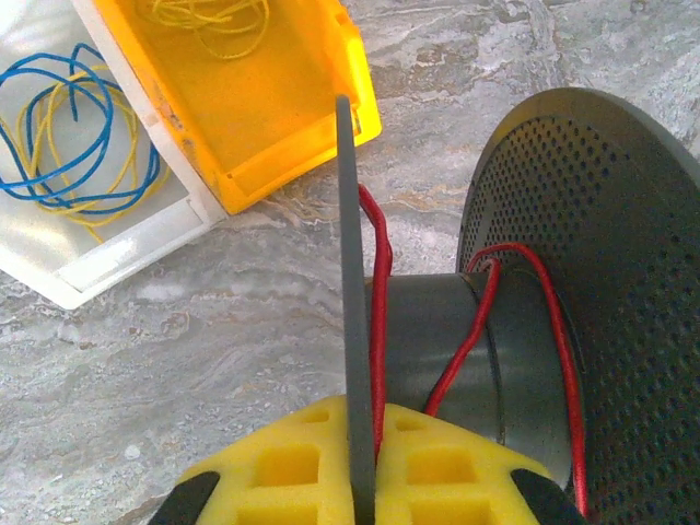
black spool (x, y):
(591,275)
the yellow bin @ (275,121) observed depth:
31.8 centimetres
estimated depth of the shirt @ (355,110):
not in the image
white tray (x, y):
(132,234)
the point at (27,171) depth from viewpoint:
29.0 centimetres
